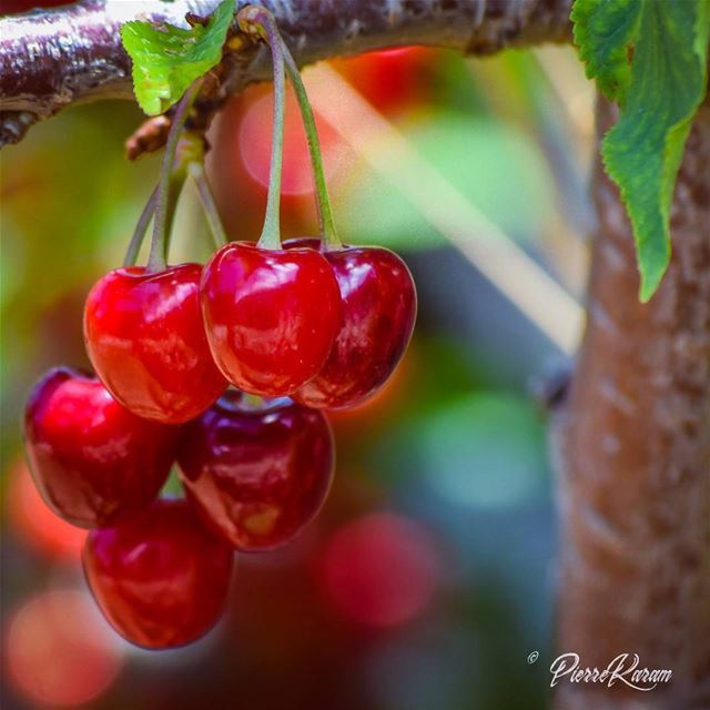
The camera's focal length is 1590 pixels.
**Question:** Give me the width of the cluster of cherries at pixel column 209, row 423, please. (Unit: cm) Round it.
**Answer:** Measured across, the cluster of cherries at pixel column 209, row 423 comes to 7 cm.

**Question:** If you measured the cherry stem at pixel column 273, row 39 with a tape, what would you get along its longest side? (Unit: cm) Round it.
**Answer:** The longest measurement of the cherry stem at pixel column 273, row 39 is around 3 cm.

**Question:** Is it the cherry stem at pixel column 273, row 39 or the cluster of cherries at pixel column 209, row 423 that's closer to the camera?
**Answer:** Measured from the camera, the closer of the cherry stem at pixel column 273, row 39 and the cluster of cherries at pixel column 209, row 423 is the cherry stem.

**Question:** how wide is the dark red cherry at pixel column 363, row 326, more than 3.5 cm? Return a boolean.
**Answer:** false

